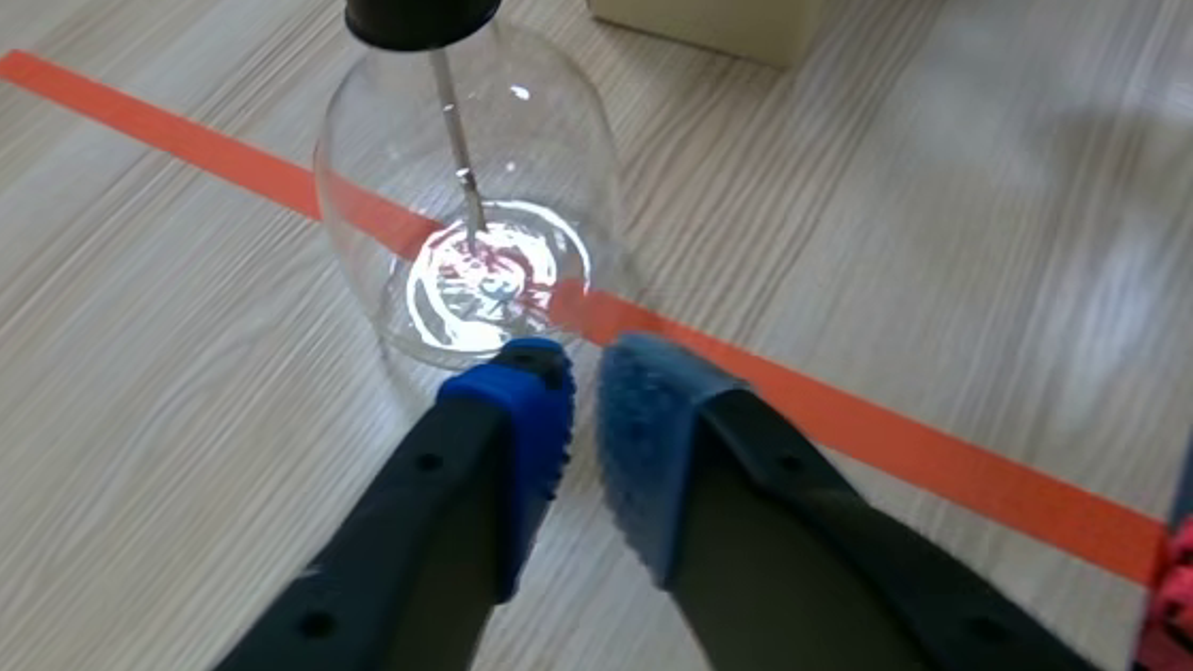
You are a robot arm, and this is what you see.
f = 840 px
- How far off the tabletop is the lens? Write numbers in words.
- two hundred forty-two millimetres
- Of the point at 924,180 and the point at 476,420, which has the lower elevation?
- the point at 924,180
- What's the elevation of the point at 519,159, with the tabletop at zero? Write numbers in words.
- seventy-five millimetres
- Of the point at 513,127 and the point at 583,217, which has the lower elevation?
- the point at 583,217
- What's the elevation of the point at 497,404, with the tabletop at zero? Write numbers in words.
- one hundred fifty-four millimetres
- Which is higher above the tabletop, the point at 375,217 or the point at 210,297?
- the point at 375,217
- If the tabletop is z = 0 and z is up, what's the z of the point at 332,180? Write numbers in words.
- seventy-three millimetres
